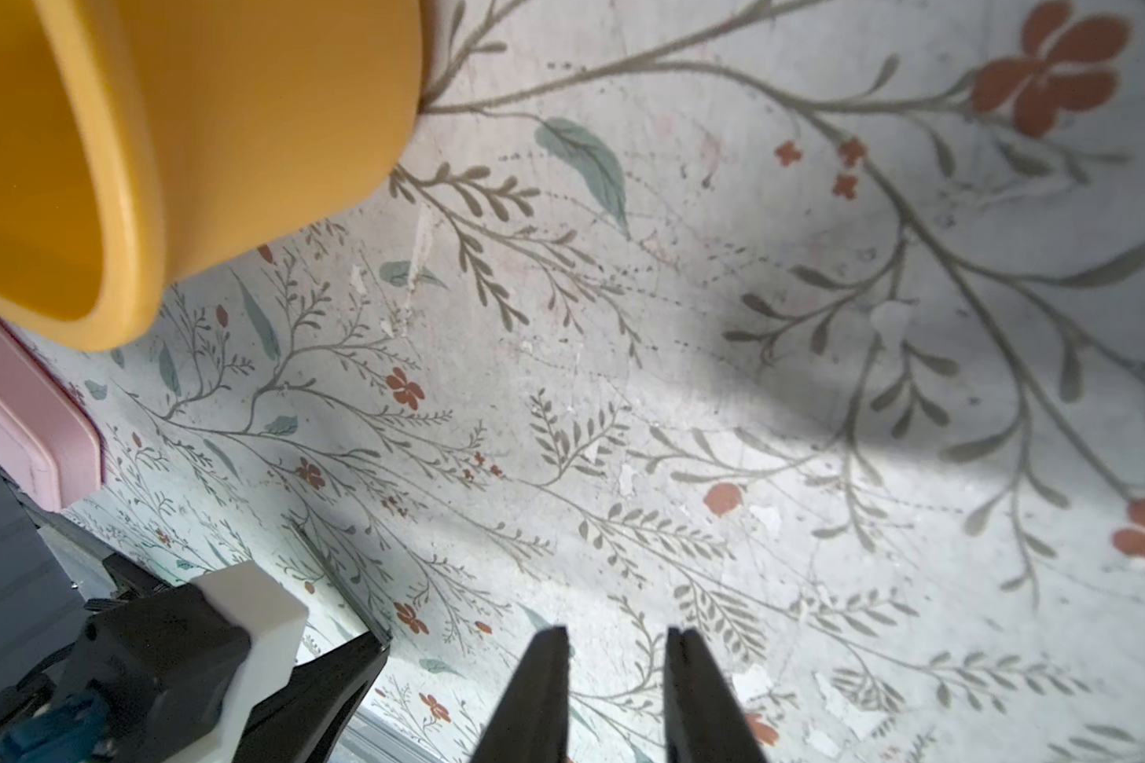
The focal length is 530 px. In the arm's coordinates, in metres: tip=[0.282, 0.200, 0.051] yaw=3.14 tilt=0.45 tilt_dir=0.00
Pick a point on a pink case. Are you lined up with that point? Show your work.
Pink case: pixel (8, 402)
Going straight down, the gripper lands at: (704, 499)
Error right in the picture ~ -0.394 m
Error up in the picture ~ -0.068 m (measured parallel to the ground, though from here the point appears above the landing spot)
Picture right, in the arm's axes = (cos(yaw), sin(yaw)) = (cos(3.14), sin(3.14)) = (-1.000, 0.002)
Picture up, in the arm's axes = (-sin(yaw), cos(yaw)) = (-0.002, -1.000)
Move = error right * picture right + error up * picture up = -0.394 * (-1.000, 0.002) + (-0.068) * (-0.002, -1.000) = (0.394, 0.067) m
New position = tip + move = (0.282, 0.200) + (0.394, 0.067) = (0.676, 0.267) m
Length of the move = sqrt(0.394**2 + 0.067**2) = 0.400 m
Lined up (within 0.02 m)? 0.400 >= 0.02, so no
